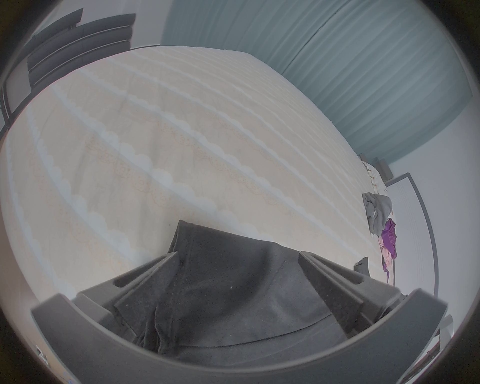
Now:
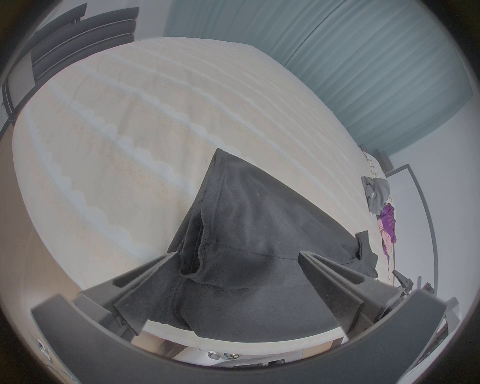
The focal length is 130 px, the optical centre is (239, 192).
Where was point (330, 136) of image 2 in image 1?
[330, 152]
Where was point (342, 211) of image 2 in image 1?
[340, 246]
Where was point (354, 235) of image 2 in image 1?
[352, 267]
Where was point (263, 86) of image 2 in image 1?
[255, 101]
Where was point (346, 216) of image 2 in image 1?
[345, 250]
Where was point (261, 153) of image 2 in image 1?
[245, 197]
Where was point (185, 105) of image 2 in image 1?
[150, 140]
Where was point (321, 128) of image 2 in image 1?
[320, 145]
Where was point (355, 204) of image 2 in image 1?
[355, 231]
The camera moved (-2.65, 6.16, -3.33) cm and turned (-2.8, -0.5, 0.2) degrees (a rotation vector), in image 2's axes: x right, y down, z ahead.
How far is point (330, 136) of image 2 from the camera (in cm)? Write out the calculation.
Match in image 1: (330, 152)
Lens distortion: too large to triangulate
Depth ≈ 45.5 cm
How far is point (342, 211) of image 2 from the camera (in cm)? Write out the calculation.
Match in image 1: (340, 246)
Lens distortion: too large to triangulate
Depth ≈ 27.3 cm
